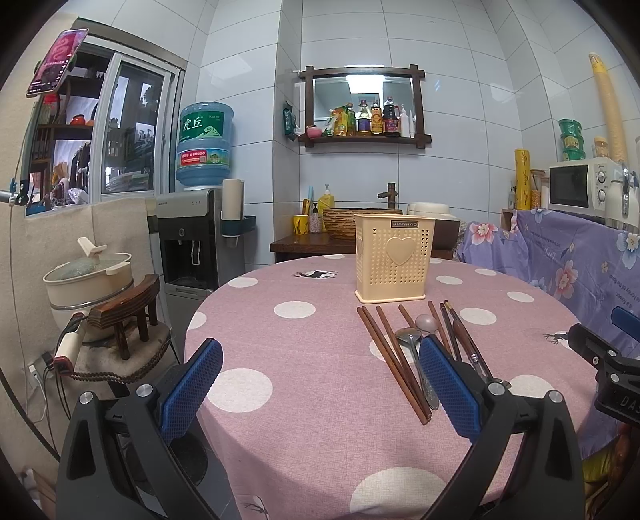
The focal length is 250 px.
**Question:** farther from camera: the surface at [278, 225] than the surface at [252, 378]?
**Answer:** Yep

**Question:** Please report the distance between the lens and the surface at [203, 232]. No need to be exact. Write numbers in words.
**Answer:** Eighty-nine centimetres

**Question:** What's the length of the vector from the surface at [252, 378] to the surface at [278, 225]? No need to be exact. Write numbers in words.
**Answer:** Ninety-nine centimetres

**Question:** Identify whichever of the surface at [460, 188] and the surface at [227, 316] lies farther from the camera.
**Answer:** The surface at [460, 188]

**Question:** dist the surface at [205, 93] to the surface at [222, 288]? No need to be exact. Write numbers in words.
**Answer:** One hundred twenty-one centimetres

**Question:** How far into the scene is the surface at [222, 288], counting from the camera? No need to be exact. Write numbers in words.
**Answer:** Fifty-one centimetres

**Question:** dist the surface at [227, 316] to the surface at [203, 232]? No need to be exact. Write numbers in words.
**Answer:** Sixty-four centimetres

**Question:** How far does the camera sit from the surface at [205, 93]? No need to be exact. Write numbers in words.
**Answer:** One hundred centimetres

